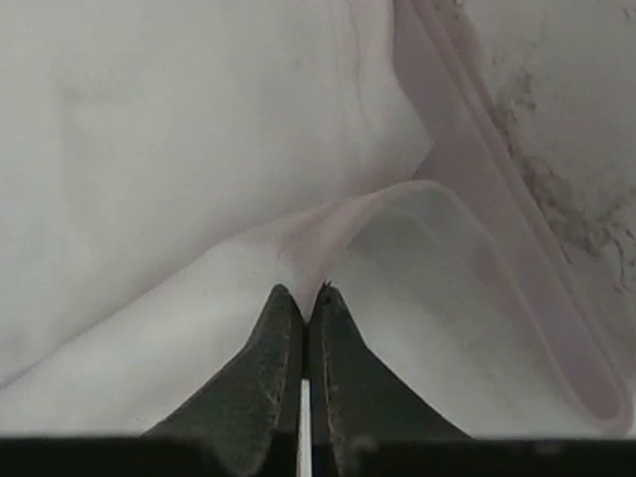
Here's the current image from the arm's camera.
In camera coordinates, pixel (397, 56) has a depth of 0.17 m.
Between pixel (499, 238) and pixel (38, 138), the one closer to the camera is pixel (499, 238).
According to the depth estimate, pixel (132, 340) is 0.22 m from the camera.
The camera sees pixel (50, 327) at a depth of 0.24 m.
